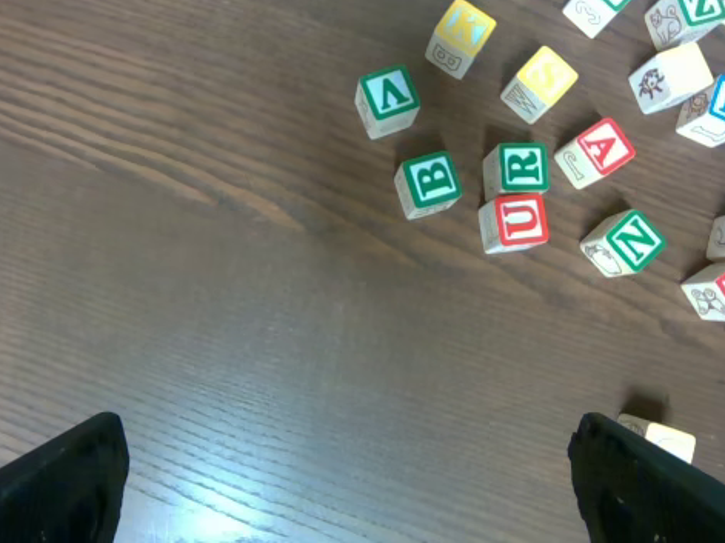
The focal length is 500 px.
What would it take, sideways and vertically, for the arm to point at the block at pixel (x=719, y=113)? Round it. Don't use digits. right: nine inches, up: one inch
Tell me how much farther the gripper must advance to line up with the block at pixel (x=719, y=113). Round it. Don't use digits. ten inches
